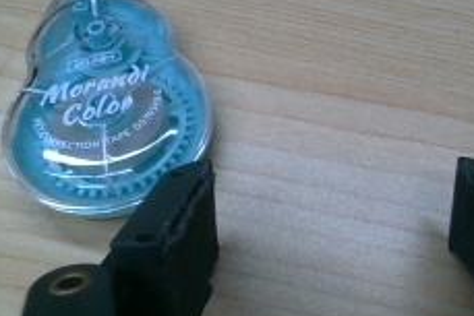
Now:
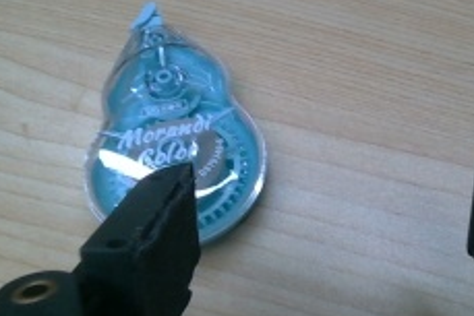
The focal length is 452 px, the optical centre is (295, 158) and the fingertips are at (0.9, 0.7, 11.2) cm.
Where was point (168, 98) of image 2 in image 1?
[101, 51]
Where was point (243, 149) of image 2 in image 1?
[188, 106]
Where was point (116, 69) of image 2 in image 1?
[43, 23]
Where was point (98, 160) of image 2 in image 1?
[20, 121]
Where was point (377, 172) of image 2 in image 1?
[339, 124]
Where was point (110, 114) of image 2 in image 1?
[34, 71]
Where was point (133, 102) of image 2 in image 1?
[60, 56]
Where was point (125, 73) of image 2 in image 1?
[53, 27]
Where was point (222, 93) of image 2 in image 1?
[164, 46]
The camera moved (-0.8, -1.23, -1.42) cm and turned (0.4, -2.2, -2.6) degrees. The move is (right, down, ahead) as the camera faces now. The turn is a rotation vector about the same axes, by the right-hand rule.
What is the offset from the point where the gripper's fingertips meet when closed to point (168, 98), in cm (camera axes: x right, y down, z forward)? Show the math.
Same point in image 1: (101, 51)
Lens distortion: small
Without the rotation = (101, 51) rotated by (-0.4, 2.2, 2.6) degrees = (126, 48)
Shift in y = 48 - 98 = -50 px
Pixels from centre = 48 - 158 = -110 px
Depth = (focal length × move down - pixels from centre × move ahead) / shift = (452 × (-1.23) - (-110) × (-1.42)) / (-50) = (-555.96 - 156.2) / (-50) = -712.16 / (-50) = 14.2 cm
Right of the camera = (x - centre x) × depth / focal length = (168 - 295) × 14.2 / 452 = -4.0 cm
Down from the camera = (y - centre y) × depth / focal length = (98 - 158) × 14.2 / 452 = -1.9 cm
Offset = (right, down, depth) - fingertips = (-4.0, -1.9, 14.2) - (0.9, 0.7, 11.2) = (-4.9, -2.6, 3.0) cm
Between the fingers? no
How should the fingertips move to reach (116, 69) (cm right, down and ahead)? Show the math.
Same point in image 1: (43, 23)
Lens distortion: small
Without the rotation = (43, 23) rotated by (-0.4, 2.2, 2.6) degrees = (72, 18)
Shift in y = 18 - 69 = -51 px
Pixels from centre = 18 - 158 = -140 px
Depth = (focal length × move down - pixels from centre × move ahead) / shift = (452 × (-1.23) - (-140) × (-1.42)) / (-51) = (-555.96 - 198.8) / (-51) = -754.76 / (-51) = 14.8 cm
Right of the camera = (x - centre x) × depth / focal length = (116 - 295) × 14.8 / 452 = -5.9 cm
Down from the camera = (y - centre y) × depth / focal length = (69 - 158) × 14.8 / 452 = -2.9 cm
Offset = (right, down, depth) - fingertips = (-5.9, -2.9, 14.8) - (0.9, 0.7, 11.2) = (-6.8, -3.6, 3.6) cm
Between the fingers? no
